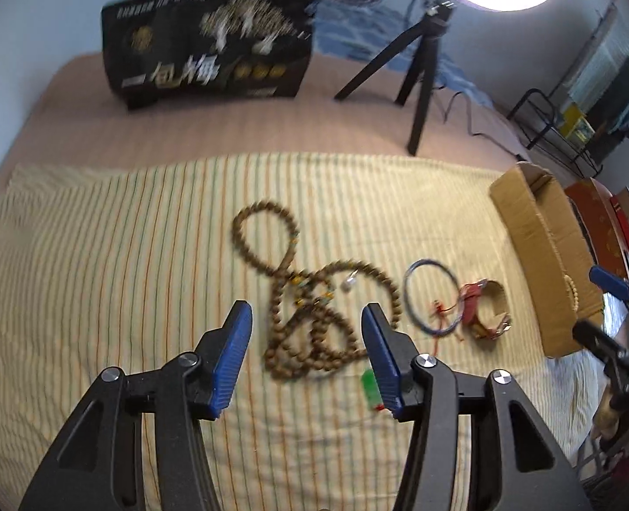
What's the 3D distance pixel (220,172) to pixel (349,326)? approximately 16.9 centimeters
What's the distance to pixel (396,69) from the camera position? approximately 45.9 centimeters
Estimate how far from the lens pixel (220,172) is. approximately 22.3 centimeters
How far into the scene is pixel (340,195), counting from the camera? approximately 24.5 centimeters
Looking at this photo, what's the depth of pixel (418,374)? approximately 7.3 centimeters
What's the depth of pixel (370,44) in this frame? approximately 51.3 centimeters
I want to know how far pixel (387,283) is from the camera. approximately 21.7 centimeters
What is the Euclidean distance between pixel (418,374) and pixel (340,195)? approximately 19.6 centimeters
